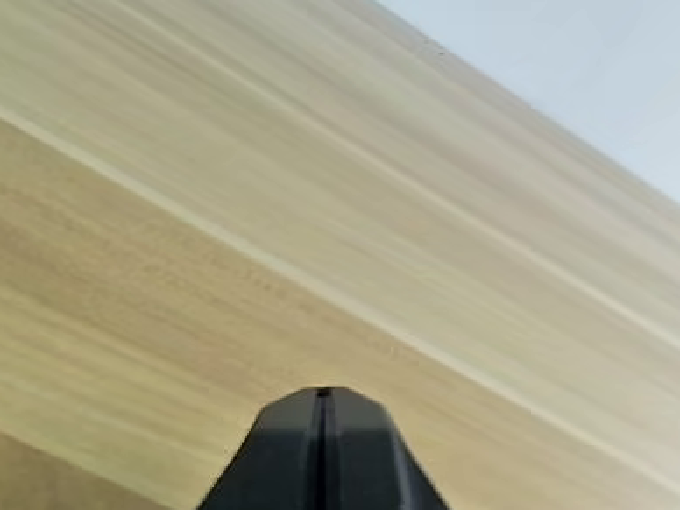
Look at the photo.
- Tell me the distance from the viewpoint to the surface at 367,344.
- 16.5cm
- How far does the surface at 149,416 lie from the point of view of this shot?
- 11.3cm
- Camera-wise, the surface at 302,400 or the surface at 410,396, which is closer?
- the surface at 302,400
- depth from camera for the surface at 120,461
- 10.3cm
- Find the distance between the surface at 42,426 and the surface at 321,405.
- 6.1cm
